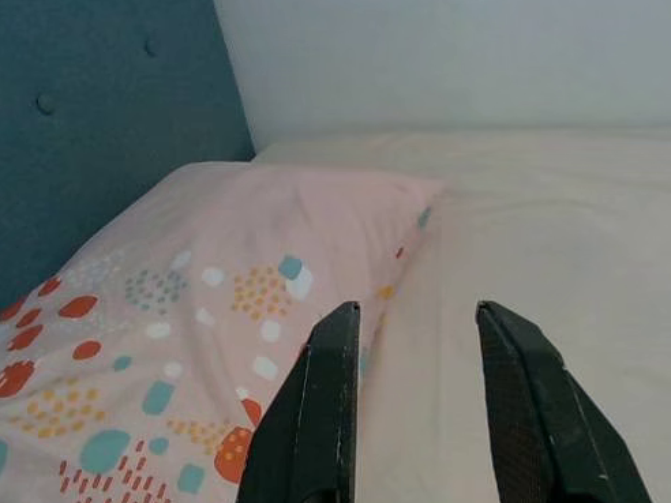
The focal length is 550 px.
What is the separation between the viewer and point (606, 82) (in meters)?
0.877

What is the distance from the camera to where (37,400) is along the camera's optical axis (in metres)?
0.409

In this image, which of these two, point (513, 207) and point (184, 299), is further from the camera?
point (513, 207)

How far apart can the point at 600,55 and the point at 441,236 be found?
415 mm

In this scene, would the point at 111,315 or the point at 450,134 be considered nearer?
the point at 111,315

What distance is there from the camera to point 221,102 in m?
0.952

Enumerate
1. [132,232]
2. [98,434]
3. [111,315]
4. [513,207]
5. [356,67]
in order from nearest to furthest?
[98,434], [111,315], [132,232], [513,207], [356,67]

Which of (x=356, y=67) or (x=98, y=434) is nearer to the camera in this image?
(x=98, y=434)

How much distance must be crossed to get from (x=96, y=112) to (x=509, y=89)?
63.2 centimetres

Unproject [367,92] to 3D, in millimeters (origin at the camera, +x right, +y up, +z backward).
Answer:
(56, 280, -978)

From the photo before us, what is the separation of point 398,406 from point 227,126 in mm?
614

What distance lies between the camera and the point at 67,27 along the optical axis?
0.649m

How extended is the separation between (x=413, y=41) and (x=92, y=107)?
1.662 ft

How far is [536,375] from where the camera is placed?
3.23 inches

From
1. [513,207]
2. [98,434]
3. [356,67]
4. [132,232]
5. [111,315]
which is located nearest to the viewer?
[98,434]

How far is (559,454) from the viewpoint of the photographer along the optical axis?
0.071 m

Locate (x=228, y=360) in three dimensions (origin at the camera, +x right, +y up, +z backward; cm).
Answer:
(-8.5, -8.7, -45.1)

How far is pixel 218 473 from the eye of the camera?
1.260 feet

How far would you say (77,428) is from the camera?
391mm

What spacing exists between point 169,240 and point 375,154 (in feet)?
1.546

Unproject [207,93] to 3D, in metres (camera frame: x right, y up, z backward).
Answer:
(-0.206, 0.255, -0.912)

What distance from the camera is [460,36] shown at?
0.888m

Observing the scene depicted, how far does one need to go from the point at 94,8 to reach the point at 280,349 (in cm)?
49.4
